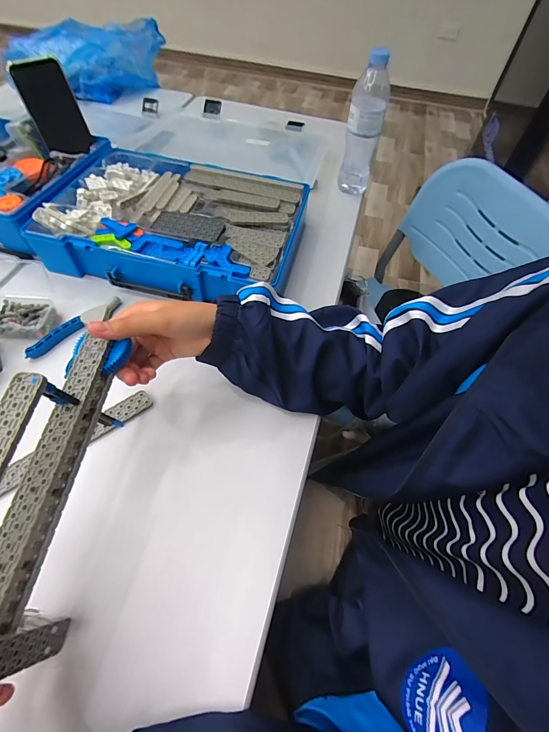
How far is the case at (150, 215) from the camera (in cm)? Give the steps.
Edge pixels: (37, 208), (295, 255)
Real size ~ 41.8 cm
Size in pixels = sqrt((295 - 37)**2 + (255 - 208)**2) = 262 px
Focal length ~ 330 px
Distance = focal length * real size / size in pixels = 330 * 41.8 / 262 = 52.6 cm
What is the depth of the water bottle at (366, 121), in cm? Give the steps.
Edge pixels: (379, 47), (352, 194)
Real size ~ 27.5 cm
Size in pixels = sqrt((379 - 352)**2 + (194 - 47)**2) = 149 px
Distance = focal length * real size / size in pixels = 330 * 27.5 / 149 = 60.9 cm
